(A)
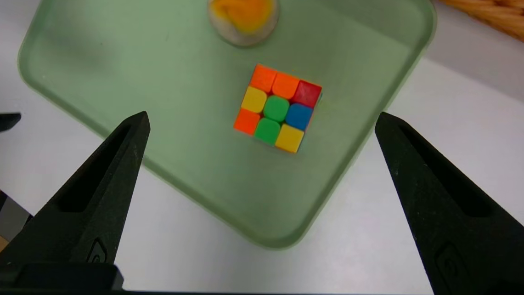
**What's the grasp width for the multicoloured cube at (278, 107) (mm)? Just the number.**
55

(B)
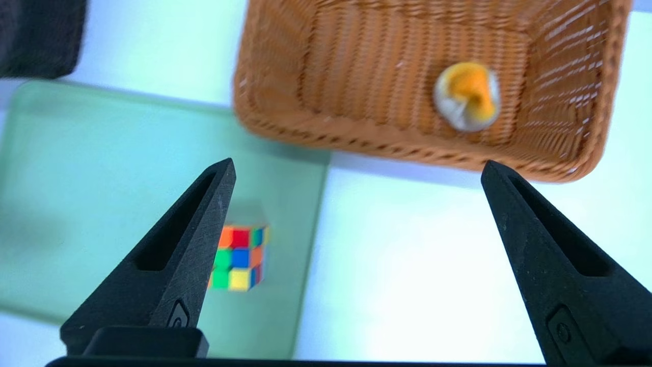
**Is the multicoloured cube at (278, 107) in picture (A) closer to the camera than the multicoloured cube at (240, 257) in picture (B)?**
Yes

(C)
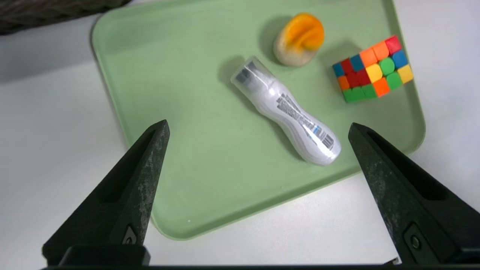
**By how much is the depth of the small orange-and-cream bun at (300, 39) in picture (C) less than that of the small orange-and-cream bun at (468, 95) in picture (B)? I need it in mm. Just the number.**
46

